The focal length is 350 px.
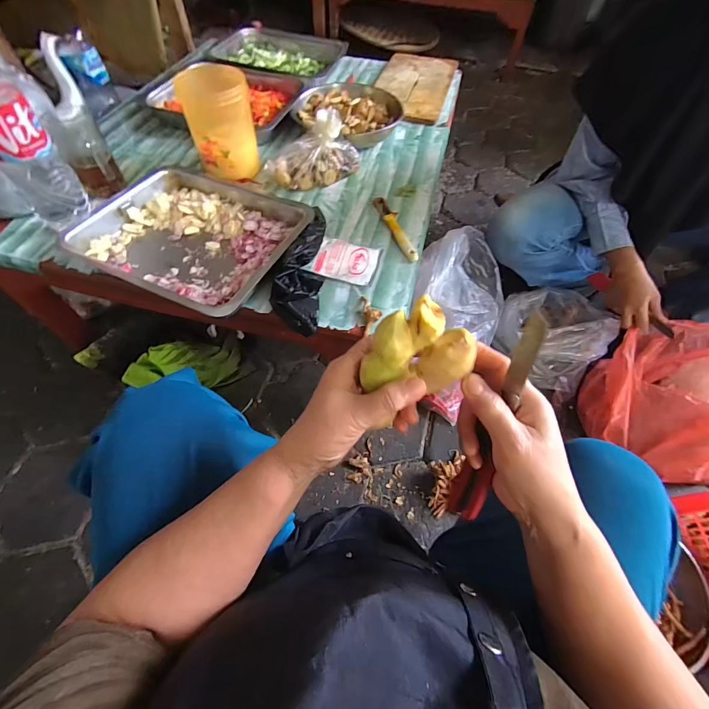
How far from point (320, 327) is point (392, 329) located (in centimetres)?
28.7

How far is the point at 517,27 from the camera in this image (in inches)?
60.80

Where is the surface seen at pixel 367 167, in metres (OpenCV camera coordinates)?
(0.029, -0.398, 0.748)

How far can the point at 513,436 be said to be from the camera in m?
0.254

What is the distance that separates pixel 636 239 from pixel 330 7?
189.6 cm

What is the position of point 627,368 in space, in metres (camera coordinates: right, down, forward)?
(0.575, 0.030, 0.740)

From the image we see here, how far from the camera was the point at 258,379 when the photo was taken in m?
0.862

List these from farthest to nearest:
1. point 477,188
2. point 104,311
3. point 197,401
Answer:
point 477,188 > point 104,311 > point 197,401

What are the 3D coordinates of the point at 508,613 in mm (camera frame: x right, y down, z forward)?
(116, 195, 265)

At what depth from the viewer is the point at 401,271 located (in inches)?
23.20

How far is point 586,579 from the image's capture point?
0.251 metres

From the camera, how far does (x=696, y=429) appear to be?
2.256 ft

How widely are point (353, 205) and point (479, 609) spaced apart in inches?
25.35

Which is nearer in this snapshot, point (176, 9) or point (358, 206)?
point (358, 206)

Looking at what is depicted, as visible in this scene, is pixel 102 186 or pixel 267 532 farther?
pixel 102 186

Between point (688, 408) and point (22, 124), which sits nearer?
point (22, 124)

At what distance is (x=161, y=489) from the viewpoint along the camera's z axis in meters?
0.317

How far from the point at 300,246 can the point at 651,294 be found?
69.9 centimetres

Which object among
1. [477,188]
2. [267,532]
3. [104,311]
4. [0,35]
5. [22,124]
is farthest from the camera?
[477,188]

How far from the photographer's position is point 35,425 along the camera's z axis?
0.780 metres

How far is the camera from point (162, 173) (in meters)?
0.637

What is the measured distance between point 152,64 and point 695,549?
1913 mm

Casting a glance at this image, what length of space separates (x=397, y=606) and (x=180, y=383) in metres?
0.295
